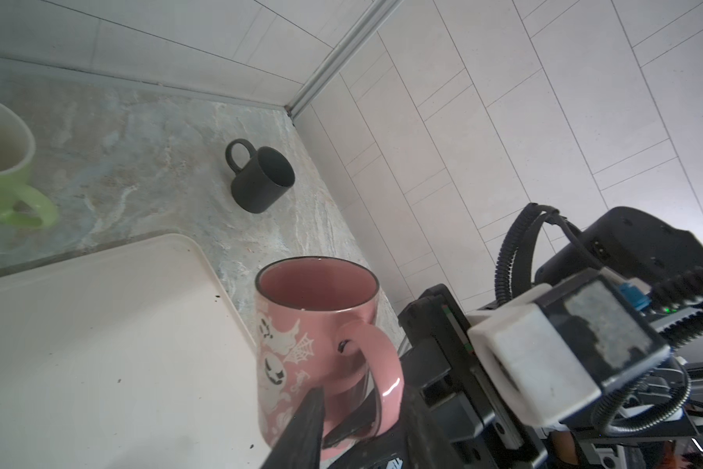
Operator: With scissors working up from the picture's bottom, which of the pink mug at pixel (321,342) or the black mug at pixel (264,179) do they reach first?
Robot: the pink mug
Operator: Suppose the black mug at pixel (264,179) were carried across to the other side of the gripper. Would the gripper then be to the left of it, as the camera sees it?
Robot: yes
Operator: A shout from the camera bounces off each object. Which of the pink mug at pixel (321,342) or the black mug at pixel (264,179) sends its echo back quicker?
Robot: the pink mug
